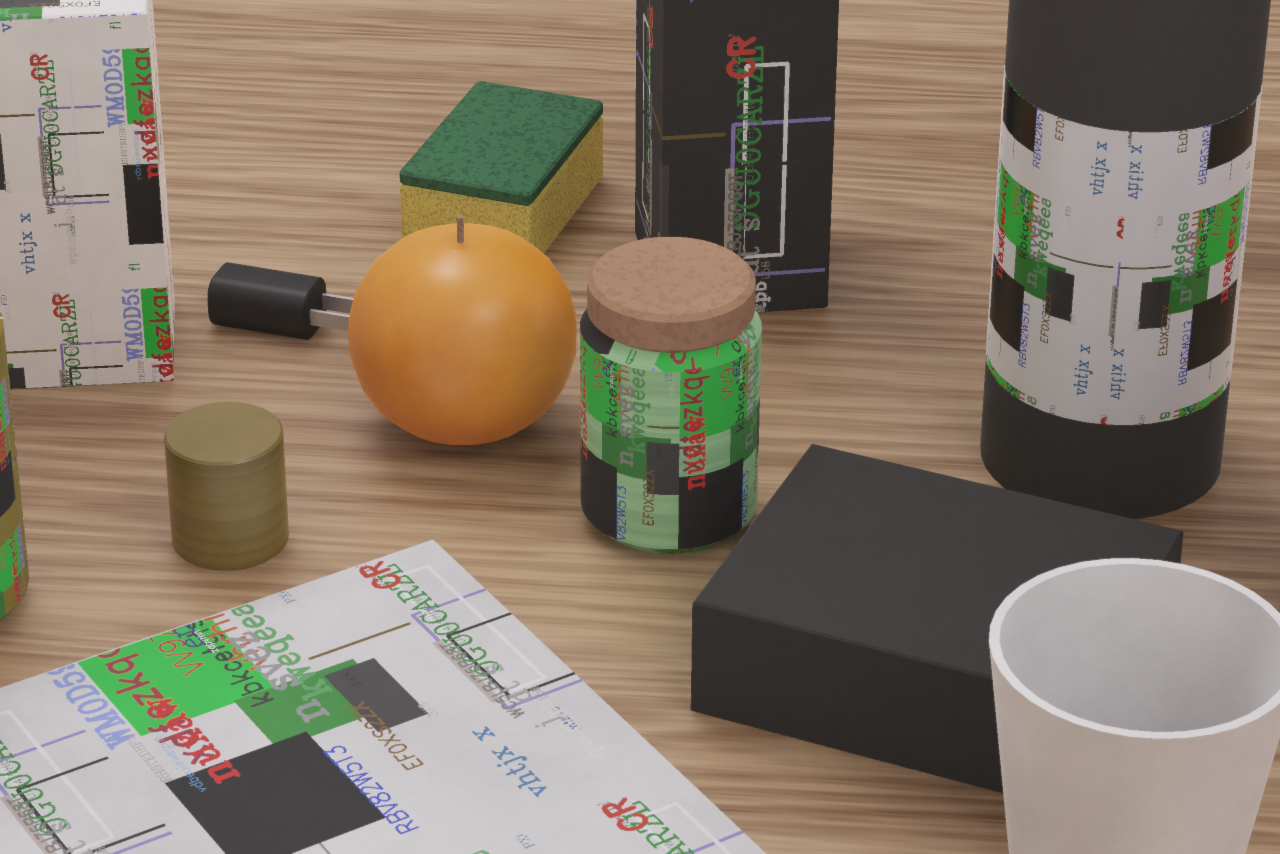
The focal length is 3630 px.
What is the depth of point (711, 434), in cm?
124.3
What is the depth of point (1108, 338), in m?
1.253
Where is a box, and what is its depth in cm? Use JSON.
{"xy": [885, 608], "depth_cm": 116.7}
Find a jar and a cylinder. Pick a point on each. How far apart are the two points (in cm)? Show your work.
Jar: at (670, 394), depth ≈ 123.1 cm
Cylinder: at (226, 485), depth ≈ 124.3 cm
Gap in the image plane ≈ 15.5 cm
Depth gap = 124.3 − 123.1 = 1.2 cm
Total distance = √(gap in the image plane² + depth gap²) = √(15.5² + 1.2²) = 15.5 cm
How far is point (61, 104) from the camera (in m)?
1.302
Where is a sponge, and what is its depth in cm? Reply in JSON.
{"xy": [506, 163], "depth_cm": 144.2}
